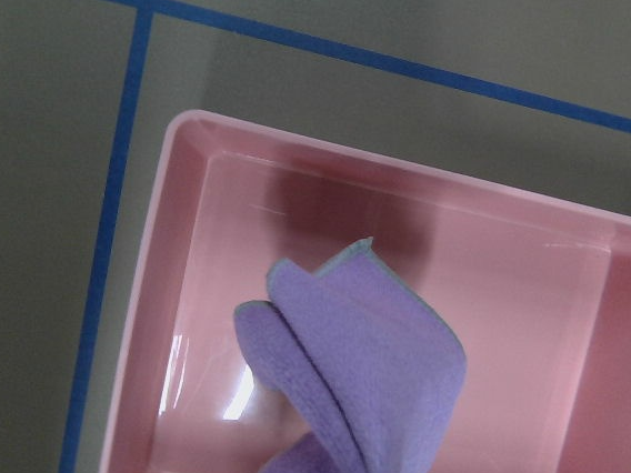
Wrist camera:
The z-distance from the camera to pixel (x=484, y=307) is 0.369 m.
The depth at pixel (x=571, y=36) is 0.362 m.
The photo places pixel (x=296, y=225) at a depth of 0.347 m.
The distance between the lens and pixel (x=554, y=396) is 0.379 m.
